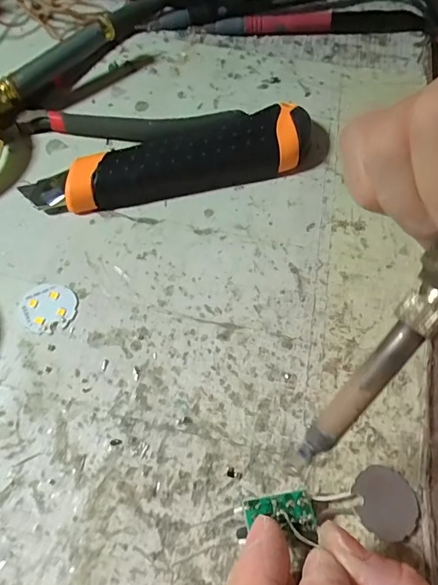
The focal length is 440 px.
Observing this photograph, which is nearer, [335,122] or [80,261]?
[80,261]

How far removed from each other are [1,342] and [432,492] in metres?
0.183

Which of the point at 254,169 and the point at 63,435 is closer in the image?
the point at 63,435

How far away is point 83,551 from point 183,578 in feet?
0.117

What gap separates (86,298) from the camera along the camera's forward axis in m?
0.200

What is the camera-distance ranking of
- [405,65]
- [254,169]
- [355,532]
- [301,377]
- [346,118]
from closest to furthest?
[355,532] < [301,377] < [254,169] < [346,118] < [405,65]

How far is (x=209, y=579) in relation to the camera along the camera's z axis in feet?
0.494

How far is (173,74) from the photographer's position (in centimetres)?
27.6

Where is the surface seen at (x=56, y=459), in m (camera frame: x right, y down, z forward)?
(-0.062, 0.063, 0.168)

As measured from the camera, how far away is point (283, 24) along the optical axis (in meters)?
0.292

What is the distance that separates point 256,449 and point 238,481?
1.3 centimetres

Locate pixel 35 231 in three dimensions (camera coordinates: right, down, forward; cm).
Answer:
(-9.0, -3.0, 21.7)

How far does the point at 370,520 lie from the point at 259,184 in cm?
16.2

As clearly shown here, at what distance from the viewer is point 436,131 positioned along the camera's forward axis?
0.108 meters

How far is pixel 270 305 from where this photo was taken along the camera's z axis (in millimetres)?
201

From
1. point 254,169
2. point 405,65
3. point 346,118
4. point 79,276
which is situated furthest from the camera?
point 405,65

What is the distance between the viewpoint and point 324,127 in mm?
260

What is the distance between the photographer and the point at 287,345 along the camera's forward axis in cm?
19.2

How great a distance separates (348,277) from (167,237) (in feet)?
0.292

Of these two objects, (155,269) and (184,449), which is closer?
(184,449)

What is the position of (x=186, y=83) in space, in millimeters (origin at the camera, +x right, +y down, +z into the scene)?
(-20, -128, 271)

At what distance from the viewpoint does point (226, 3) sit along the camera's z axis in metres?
0.300

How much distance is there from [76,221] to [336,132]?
15.4 centimetres
